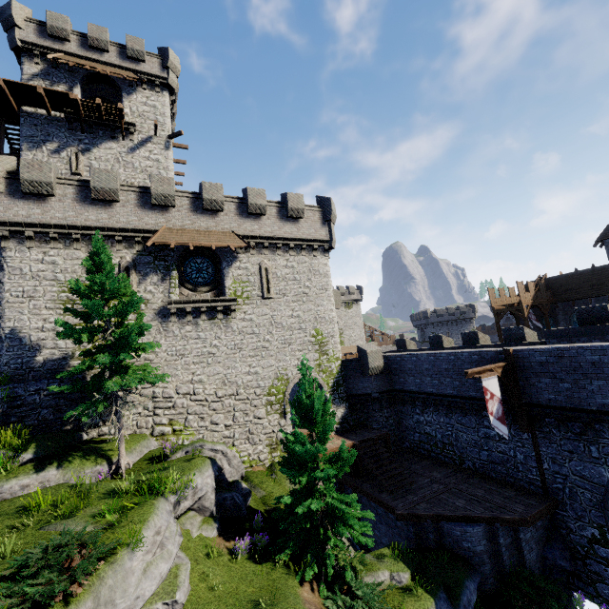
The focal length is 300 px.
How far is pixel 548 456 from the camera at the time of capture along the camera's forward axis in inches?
567

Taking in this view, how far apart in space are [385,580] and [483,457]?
31.2 ft

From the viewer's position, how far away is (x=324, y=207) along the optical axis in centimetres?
2412

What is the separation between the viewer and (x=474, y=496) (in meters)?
15.1

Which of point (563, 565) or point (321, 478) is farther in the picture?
point (563, 565)

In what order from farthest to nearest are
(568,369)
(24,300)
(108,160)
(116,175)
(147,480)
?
(108,160) > (116,175) > (24,300) > (568,369) > (147,480)

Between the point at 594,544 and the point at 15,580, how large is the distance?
20336 mm

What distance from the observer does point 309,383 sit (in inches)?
516

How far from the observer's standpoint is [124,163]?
78.4 feet

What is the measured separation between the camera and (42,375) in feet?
50.3

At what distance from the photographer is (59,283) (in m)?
16.3

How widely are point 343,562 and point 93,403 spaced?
37.3 ft

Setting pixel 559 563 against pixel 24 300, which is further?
pixel 24 300

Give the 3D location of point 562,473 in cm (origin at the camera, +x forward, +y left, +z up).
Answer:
(1391, -1180, -771)

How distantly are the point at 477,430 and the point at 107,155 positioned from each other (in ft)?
105

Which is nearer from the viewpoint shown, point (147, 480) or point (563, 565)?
point (147, 480)

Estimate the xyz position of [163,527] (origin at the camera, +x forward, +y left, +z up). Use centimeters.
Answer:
(932, 433, -683)

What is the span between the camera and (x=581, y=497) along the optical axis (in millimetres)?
13312

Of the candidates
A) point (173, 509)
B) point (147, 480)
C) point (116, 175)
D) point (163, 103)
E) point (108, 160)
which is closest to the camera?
point (173, 509)

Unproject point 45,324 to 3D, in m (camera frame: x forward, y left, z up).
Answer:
(15.74, 13.41, -1.01)

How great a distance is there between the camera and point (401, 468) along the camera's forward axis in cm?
1786

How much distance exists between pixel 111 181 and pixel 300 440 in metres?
17.4

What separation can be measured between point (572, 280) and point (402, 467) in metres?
30.8
